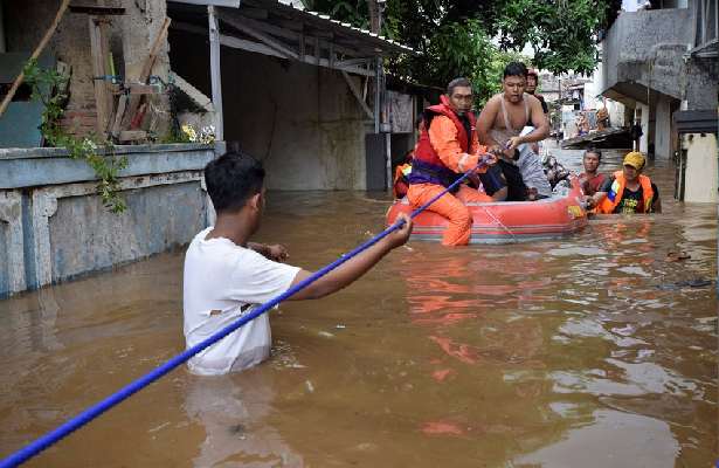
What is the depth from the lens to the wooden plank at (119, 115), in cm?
656.6
